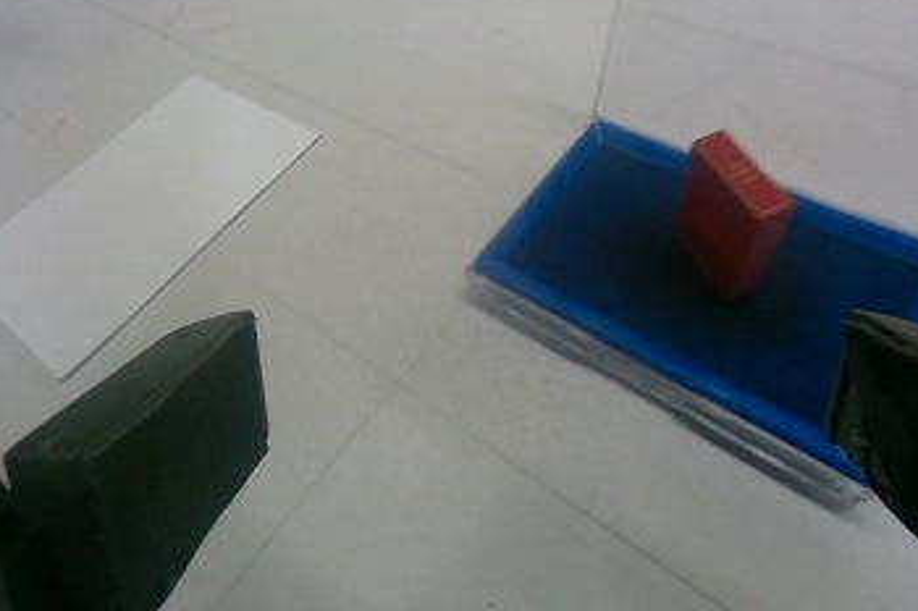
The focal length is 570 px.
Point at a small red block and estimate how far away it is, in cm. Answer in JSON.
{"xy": [733, 211], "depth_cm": 15.4}
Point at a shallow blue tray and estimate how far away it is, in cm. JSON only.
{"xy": [554, 224], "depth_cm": 20.6}
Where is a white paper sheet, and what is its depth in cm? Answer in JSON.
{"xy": [135, 218], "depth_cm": 26.2}
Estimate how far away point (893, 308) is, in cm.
17.2
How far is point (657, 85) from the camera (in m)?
0.257
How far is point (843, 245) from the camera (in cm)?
18.5
